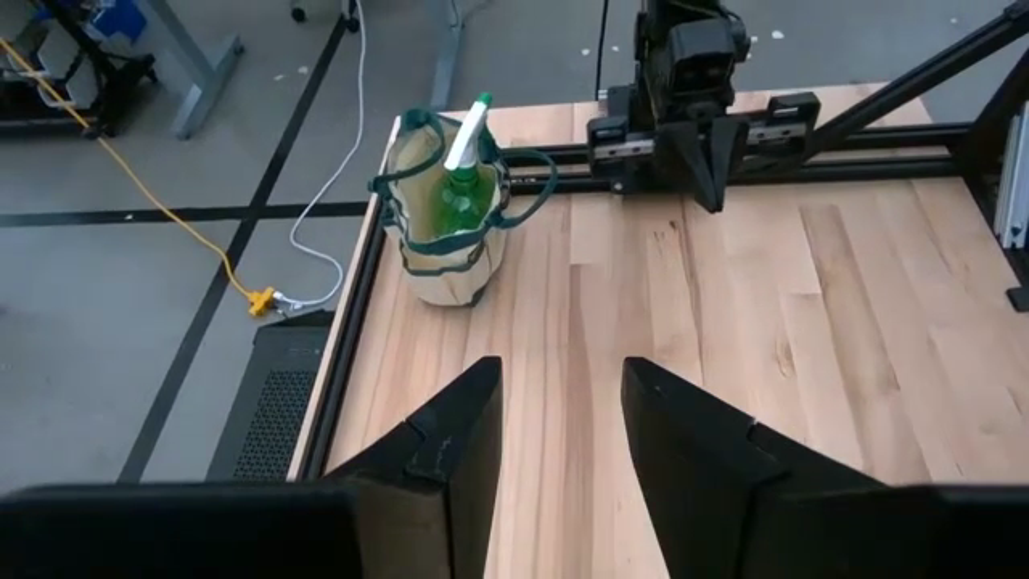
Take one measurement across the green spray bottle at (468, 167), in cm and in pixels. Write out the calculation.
Actual size ≈ 5.6 cm
Opposite edges: (448, 158), (494, 179)
Apparent size = √((494 - 448)² + (179 - 158)²) = 51 px
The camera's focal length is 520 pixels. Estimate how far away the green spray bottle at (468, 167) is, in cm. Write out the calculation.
Distance = focal length · actual size / apparent size = 520 · 5.6 / 51 = 57.1 cm
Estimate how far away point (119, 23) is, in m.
2.617
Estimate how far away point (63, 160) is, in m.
2.368
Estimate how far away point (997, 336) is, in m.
0.515
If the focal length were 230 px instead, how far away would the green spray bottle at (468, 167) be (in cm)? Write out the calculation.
Distance = focal length · actual size / apparent size = 230 · 5.6 / 51 = 25.3 cm
